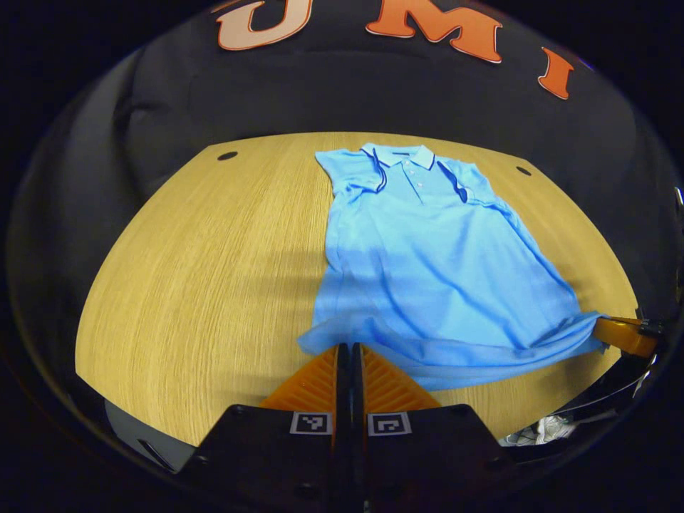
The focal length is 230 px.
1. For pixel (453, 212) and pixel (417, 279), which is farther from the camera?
pixel (453, 212)
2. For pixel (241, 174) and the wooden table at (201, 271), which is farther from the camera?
pixel (241, 174)
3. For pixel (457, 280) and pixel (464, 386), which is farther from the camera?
pixel (457, 280)
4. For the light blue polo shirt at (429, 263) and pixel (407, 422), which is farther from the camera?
the light blue polo shirt at (429, 263)
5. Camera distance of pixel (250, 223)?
312 mm
